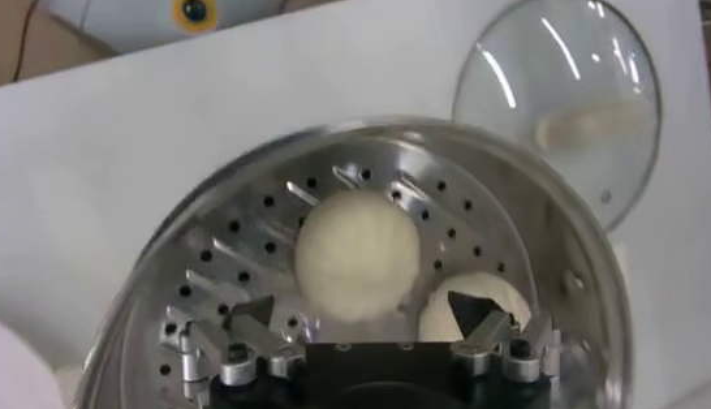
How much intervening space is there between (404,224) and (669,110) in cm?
50.2

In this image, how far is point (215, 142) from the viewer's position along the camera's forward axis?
38.4cm

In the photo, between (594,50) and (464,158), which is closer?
(464,158)

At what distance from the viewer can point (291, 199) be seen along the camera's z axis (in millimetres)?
260

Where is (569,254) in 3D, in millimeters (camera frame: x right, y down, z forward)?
(136, 32, 276)

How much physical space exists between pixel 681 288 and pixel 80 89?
743mm

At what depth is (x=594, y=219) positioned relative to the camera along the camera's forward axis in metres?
0.24

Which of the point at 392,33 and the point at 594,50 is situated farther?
the point at 594,50

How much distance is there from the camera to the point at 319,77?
0.41 m

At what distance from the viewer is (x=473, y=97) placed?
46.5 cm

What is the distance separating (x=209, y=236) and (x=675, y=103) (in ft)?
1.98

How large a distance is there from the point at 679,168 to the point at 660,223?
7.6 centimetres

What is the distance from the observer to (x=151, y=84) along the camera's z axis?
0.36 metres

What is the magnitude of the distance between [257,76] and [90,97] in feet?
0.46

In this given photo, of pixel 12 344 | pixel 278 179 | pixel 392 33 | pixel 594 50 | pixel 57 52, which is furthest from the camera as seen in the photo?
pixel 57 52

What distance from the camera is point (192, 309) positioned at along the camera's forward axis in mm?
247

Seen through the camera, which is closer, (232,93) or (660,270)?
(232,93)

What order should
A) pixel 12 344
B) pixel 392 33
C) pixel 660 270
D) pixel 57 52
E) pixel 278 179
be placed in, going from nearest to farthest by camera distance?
pixel 278 179
pixel 12 344
pixel 392 33
pixel 660 270
pixel 57 52

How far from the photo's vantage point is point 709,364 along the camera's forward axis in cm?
61.7

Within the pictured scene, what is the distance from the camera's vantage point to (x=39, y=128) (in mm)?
340

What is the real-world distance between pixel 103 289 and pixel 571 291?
1.215ft

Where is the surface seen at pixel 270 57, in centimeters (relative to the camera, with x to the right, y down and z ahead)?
(-7.9, -13.6, 39.5)

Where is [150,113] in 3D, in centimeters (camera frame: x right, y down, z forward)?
(-17.8, -7.8, 36.6)
